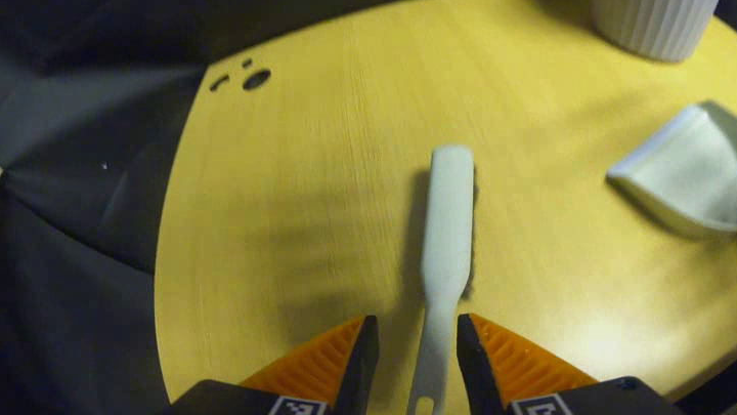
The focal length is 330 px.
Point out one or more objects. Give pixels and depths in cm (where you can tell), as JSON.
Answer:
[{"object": "table", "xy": [328, 137], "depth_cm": 32.5}, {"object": "small broom", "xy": [445, 251]}]

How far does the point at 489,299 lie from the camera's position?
0.729 feet

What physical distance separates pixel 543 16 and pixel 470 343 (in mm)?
455

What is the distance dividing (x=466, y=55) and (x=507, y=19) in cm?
11.3

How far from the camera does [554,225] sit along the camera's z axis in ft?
0.739

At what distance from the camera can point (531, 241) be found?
0.227 metres

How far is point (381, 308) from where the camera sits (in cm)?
24.4

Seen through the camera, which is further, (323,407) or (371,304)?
(371,304)

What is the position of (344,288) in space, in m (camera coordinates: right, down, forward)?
(-0.021, 0.075, 0.258)

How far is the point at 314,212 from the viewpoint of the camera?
293mm

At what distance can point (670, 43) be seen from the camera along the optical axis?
207 mm

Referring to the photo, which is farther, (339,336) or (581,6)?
(581,6)

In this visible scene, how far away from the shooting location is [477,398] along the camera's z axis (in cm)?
8.9

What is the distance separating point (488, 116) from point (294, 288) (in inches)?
9.86

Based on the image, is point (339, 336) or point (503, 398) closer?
point (503, 398)

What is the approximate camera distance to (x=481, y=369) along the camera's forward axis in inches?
3.90

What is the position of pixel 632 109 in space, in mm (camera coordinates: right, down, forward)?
(269, -109, 241)

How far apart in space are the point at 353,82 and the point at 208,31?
0.240 metres
